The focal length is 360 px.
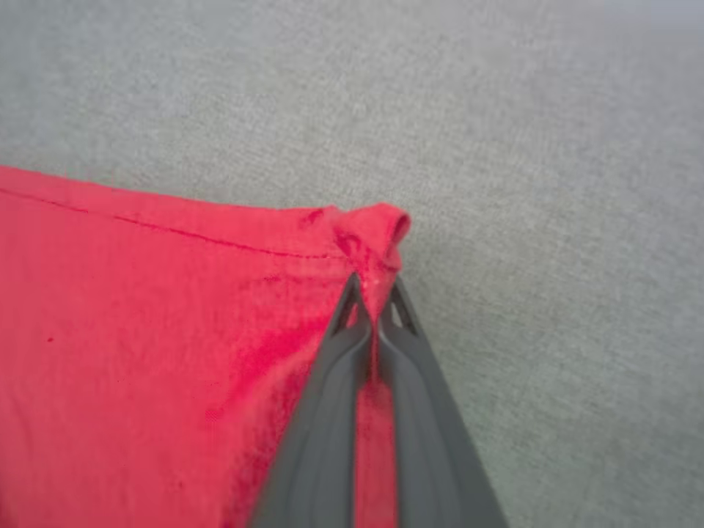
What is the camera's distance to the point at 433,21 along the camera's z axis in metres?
0.193

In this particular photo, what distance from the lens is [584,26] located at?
185mm

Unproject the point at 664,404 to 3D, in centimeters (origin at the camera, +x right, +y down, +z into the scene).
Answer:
(12.2, 5.5, 13.0)

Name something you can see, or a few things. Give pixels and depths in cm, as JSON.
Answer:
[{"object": "red cloth", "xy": [120, 331], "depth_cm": 15.7}]

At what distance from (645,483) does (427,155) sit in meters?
0.160

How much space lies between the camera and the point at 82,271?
0.545ft

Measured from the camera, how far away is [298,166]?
0.172 m

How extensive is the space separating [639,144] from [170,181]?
0.226m

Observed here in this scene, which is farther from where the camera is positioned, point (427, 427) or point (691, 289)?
point (691, 289)

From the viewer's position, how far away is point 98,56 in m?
0.205

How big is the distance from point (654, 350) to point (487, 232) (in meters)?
0.081

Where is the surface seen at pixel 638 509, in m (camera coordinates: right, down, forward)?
(0.107, 0.092, 0.124)

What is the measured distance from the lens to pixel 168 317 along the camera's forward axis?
156 millimetres

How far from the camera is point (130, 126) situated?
18.9cm

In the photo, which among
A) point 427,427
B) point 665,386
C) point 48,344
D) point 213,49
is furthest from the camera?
point 213,49

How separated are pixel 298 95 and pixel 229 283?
10.2 centimetres

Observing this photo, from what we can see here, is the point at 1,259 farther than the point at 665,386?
Yes

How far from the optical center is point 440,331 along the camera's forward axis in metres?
0.145
